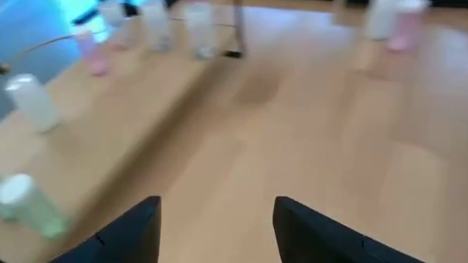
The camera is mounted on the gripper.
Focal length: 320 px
How much is the width of the white bottle located at 25,91 (cm)? Return JSON.
Answer: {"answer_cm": 3.6}
Give me the depth of the white bottle located at 25,91. (in cm) Return JSON.
Answer: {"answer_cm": 33.5}
